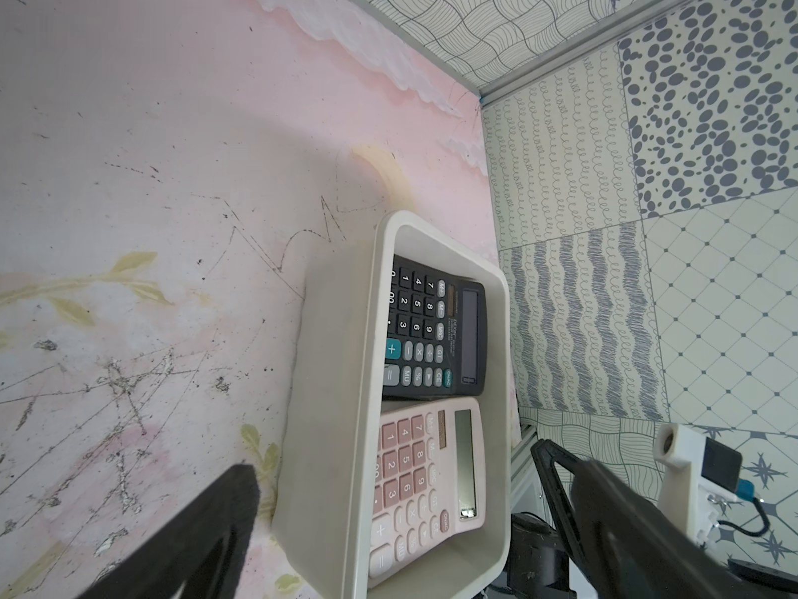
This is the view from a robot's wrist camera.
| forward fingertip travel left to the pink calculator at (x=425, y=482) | 14.3 centimetres |
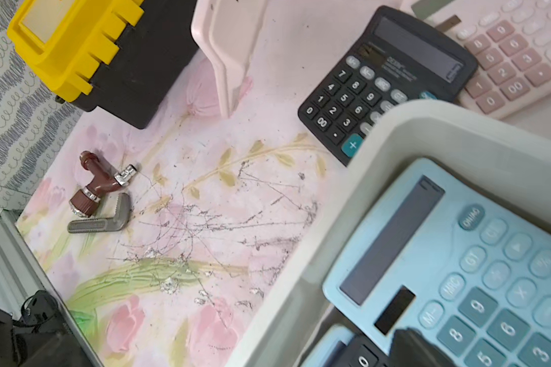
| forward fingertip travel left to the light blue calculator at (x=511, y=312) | 8.1 centimetres |
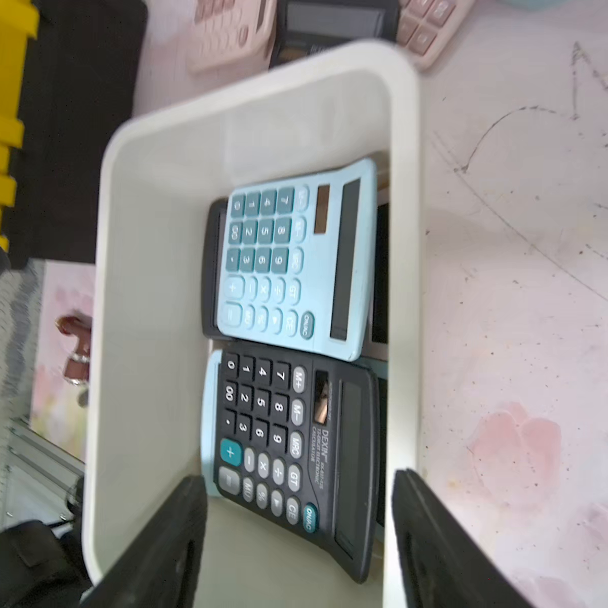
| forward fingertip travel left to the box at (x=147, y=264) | 18.2 centimetres |
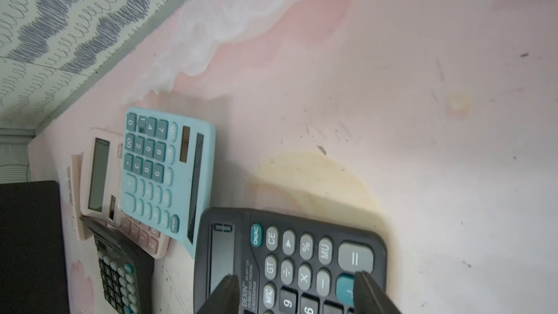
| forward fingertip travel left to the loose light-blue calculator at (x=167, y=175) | 12.8 centimetres |
